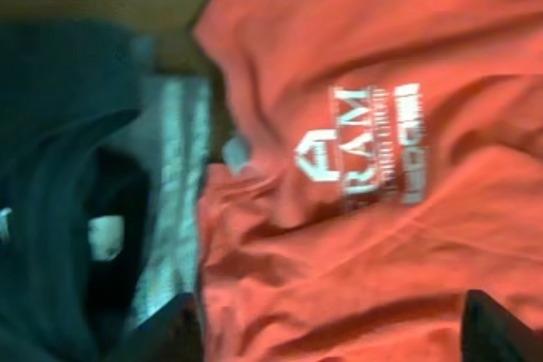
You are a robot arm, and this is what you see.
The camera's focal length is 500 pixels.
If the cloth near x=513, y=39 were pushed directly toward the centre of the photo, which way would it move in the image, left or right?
Left
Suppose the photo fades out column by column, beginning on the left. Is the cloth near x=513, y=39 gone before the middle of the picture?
No
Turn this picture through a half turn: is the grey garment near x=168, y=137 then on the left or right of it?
Right
